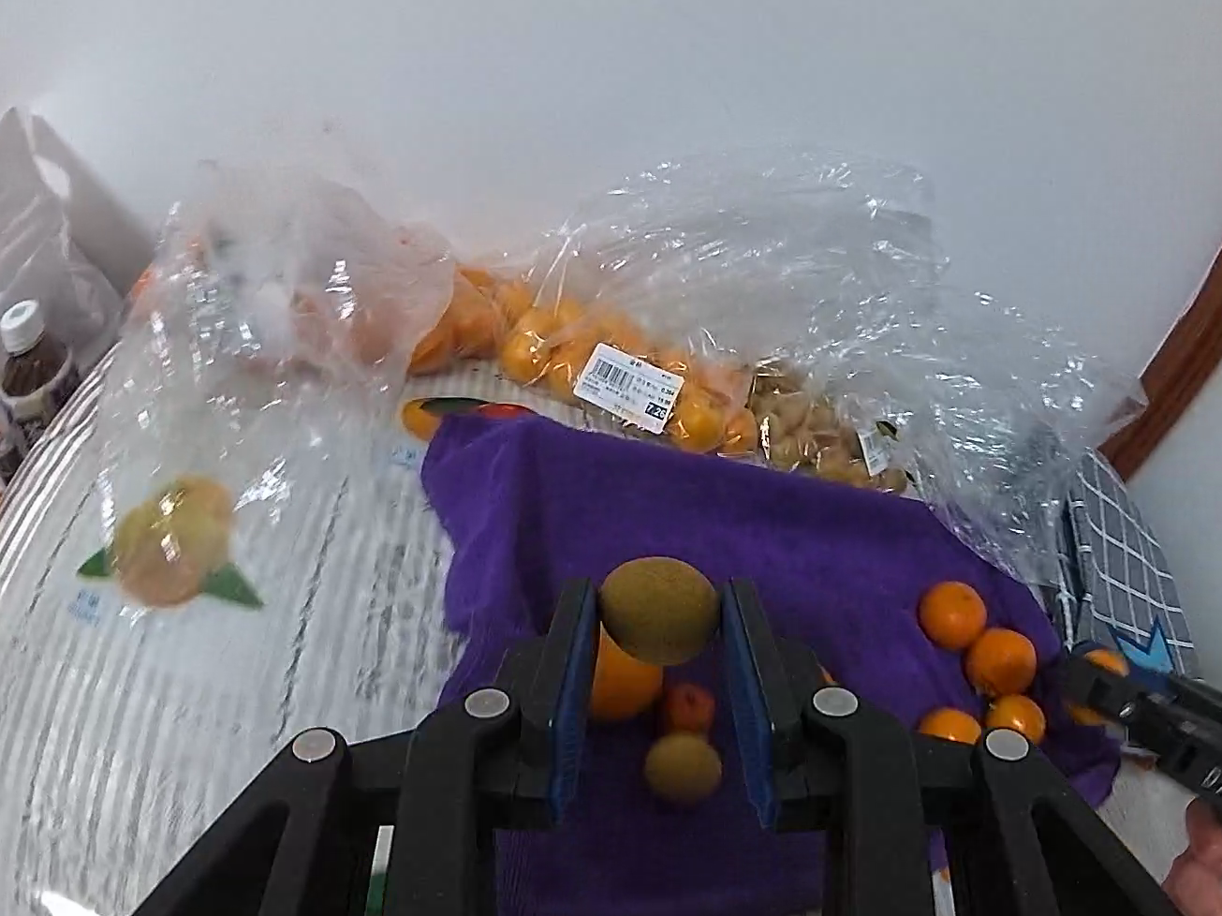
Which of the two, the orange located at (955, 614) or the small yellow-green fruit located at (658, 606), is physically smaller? The small yellow-green fruit.
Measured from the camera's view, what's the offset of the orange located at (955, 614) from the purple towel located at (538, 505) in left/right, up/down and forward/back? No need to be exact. Right by 22 centimetres / down by 7 centimetres / forward by 4 centimetres.
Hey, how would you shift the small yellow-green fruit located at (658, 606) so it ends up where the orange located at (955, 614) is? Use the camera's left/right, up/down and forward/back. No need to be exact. Right by 17 centimetres / down by 6 centimetres / forward by 17 centimetres.
